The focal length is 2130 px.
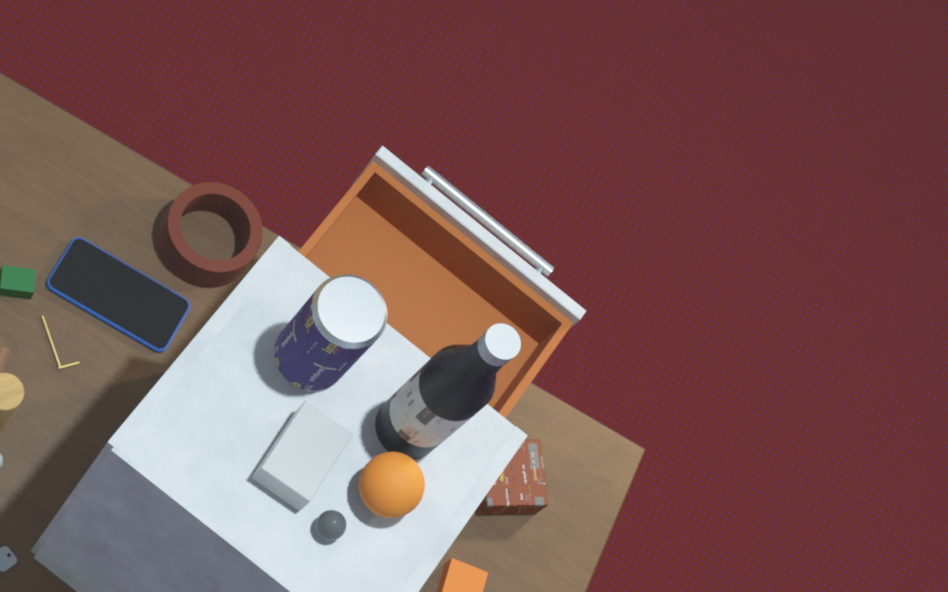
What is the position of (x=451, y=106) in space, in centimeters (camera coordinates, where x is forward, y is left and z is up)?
(351.8, 3.7, 31.3)

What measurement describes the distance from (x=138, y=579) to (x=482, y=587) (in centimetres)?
41.5

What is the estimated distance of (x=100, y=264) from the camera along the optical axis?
2224 mm

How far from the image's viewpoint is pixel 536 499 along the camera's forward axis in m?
2.277

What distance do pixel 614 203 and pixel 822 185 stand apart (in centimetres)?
41.5

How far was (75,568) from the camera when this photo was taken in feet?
6.731

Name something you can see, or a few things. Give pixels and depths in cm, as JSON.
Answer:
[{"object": "hex key", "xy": [54, 349], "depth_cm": 217.8}, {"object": "ball", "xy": [331, 525], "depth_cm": 179.6}]

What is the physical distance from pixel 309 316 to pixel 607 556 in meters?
1.649

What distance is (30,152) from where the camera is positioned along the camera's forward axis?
2249 millimetres

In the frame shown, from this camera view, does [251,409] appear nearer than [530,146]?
Yes

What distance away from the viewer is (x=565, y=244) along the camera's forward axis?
350.3cm

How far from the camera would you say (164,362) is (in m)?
2.220

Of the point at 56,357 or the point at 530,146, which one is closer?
the point at 56,357

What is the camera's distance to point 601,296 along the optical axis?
137.48 inches

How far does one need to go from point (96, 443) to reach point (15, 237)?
0.235m

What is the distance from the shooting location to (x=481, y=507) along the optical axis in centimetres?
227.1

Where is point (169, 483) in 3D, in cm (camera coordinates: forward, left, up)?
(178.4, 25.6, -15.8)

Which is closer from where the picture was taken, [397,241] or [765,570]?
[397,241]
